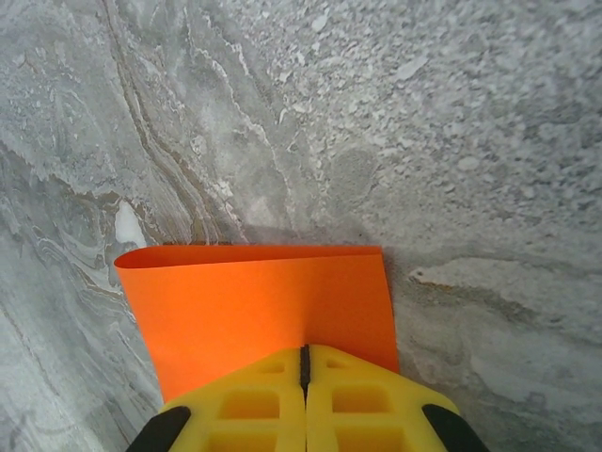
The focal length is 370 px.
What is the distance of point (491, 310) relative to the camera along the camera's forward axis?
0.067 metres

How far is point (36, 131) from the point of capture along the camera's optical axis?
0.567 ft

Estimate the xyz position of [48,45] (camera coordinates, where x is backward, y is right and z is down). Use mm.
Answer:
(-150, -105, -74)

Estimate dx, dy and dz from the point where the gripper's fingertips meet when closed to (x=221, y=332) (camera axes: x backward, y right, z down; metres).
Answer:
(-0.009, -0.024, -0.006)

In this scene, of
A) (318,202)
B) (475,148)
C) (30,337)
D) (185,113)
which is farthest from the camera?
(30,337)

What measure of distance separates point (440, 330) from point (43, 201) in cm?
19.6

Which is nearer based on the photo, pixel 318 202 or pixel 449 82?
pixel 449 82

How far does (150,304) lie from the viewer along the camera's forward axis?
0.111 metres

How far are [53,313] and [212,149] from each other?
170mm

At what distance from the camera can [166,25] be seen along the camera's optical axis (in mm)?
105

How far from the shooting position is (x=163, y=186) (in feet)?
0.394

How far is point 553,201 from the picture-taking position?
5.8 centimetres

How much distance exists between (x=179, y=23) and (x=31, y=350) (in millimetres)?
251

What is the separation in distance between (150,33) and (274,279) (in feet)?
0.275

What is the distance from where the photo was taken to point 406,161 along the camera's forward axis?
7.1 cm

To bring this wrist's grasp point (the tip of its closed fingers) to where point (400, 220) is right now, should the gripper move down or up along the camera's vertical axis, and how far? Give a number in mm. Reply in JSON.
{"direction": "up", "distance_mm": 37}

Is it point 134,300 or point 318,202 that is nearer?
point 318,202

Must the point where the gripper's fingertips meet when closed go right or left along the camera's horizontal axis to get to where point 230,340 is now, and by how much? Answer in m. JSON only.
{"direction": "left", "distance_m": 0.021}

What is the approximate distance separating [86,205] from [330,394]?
13.7 centimetres

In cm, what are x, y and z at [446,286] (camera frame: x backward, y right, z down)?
(-7.1, 2.8, 1.2)

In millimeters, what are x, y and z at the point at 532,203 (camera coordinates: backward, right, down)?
(-60, 38, -4)

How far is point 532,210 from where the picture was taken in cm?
6.0

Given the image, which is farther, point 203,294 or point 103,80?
point 103,80

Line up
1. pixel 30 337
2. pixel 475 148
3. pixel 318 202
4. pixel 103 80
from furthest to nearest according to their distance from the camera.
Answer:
pixel 30 337 > pixel 103 80 > pixel 318 202 > pixel 475 148

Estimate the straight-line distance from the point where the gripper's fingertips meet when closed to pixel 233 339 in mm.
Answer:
22

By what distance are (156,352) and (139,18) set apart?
0.106m

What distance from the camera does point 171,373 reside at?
0.122 meters
